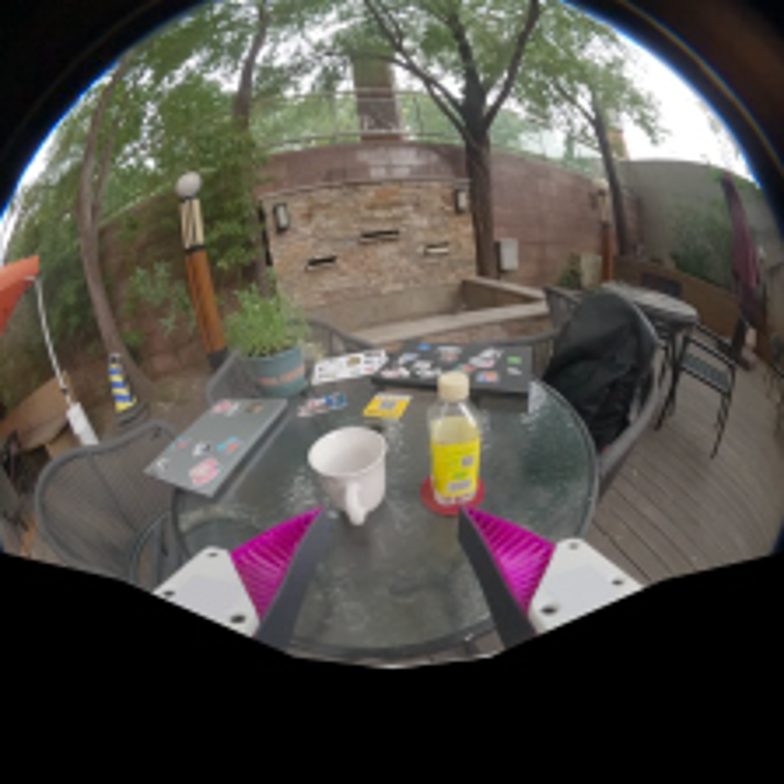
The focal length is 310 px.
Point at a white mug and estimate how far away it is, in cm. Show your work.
Pixel: (348, 463)
Edges: (329, 492), (384, 438)
Span in pixels = sqrt((384 - 329)^2 + (492 - 438)^2) = 77 px
Real span: about 10.0 cm
Depth = focal length * real span / span in pixels = 310 * 10.0 / 77 = 40.3 cm
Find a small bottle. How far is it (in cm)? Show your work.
Pixel: (453, 421)
Edges: (432, 439), (477, 439)
Span in pixels = 477 - 432 = 45 px
Real span: about 5.3 cm
Depth = focal length * real span / span in pixels = 310 * 5.3 / 45 = 36.5 cm
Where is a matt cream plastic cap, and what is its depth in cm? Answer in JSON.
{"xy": [453, 386], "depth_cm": 32.8}
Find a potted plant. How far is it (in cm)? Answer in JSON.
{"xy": [267, 330], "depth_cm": 70.7}
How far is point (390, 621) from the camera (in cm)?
24.1
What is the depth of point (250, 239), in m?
2.593
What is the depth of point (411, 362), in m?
0.769
